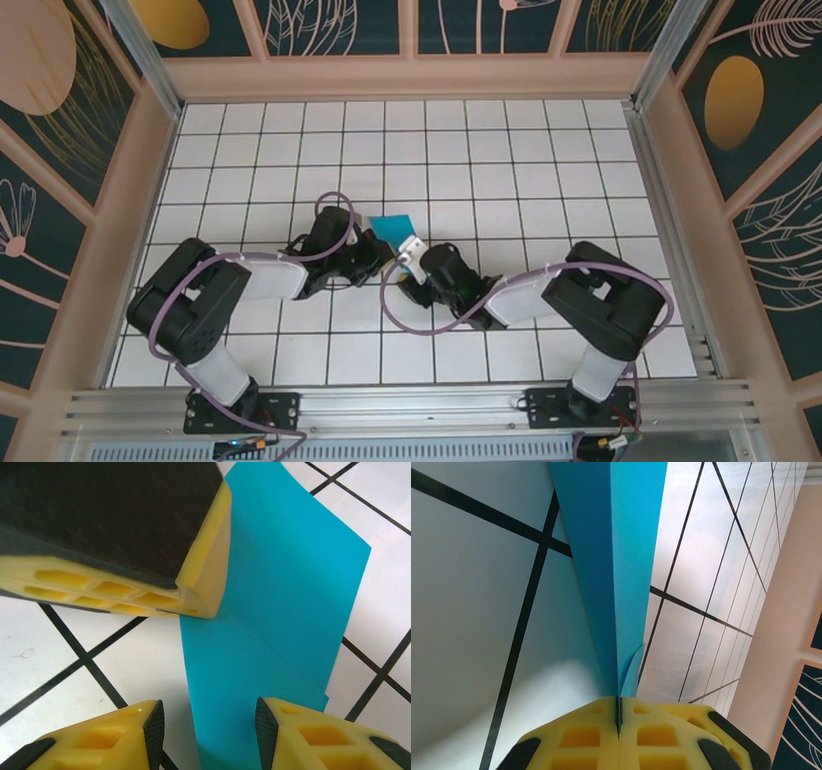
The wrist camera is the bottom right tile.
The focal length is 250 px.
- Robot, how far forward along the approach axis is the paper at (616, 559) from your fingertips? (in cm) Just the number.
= 3.3
